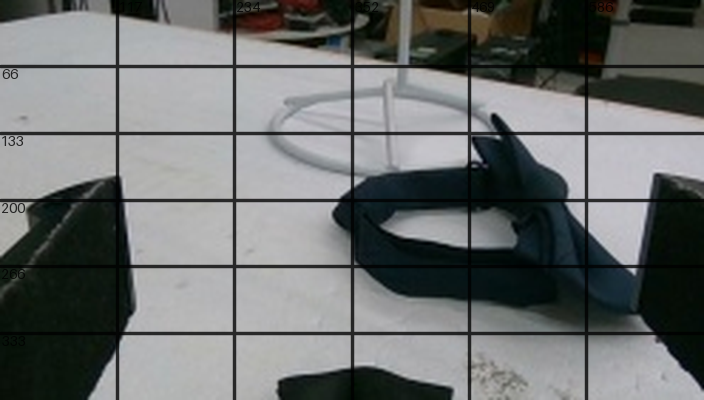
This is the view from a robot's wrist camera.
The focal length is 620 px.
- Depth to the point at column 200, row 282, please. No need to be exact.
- approx. 9 in
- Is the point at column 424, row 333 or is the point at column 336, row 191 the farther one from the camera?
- the point at column 336, row 191
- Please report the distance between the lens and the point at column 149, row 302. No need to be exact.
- approx. 9 in
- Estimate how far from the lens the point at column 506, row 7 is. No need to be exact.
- approx. 98 in
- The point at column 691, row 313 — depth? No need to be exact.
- approx. 4 in
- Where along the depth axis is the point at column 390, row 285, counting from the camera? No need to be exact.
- approx. 9 in
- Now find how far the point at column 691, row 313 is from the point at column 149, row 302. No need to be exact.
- approx. 7 in
